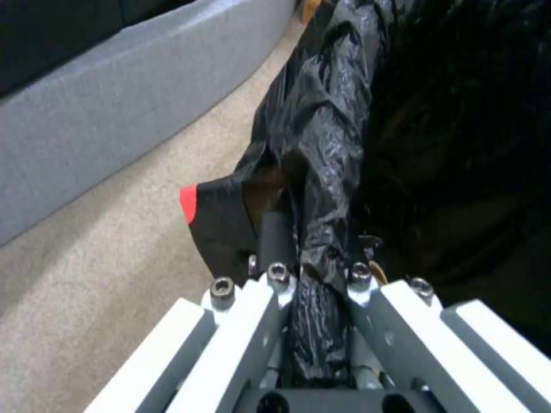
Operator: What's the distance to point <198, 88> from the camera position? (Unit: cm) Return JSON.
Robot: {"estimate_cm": 62.4}
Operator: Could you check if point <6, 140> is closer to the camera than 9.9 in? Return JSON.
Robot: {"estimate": false}
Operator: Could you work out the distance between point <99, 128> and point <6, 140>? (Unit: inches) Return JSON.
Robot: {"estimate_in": 4.8}
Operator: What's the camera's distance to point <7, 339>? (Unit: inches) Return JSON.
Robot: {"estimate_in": 14.8}
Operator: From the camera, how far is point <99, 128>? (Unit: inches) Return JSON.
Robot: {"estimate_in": 18.7}
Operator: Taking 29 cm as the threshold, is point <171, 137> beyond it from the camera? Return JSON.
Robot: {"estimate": true}
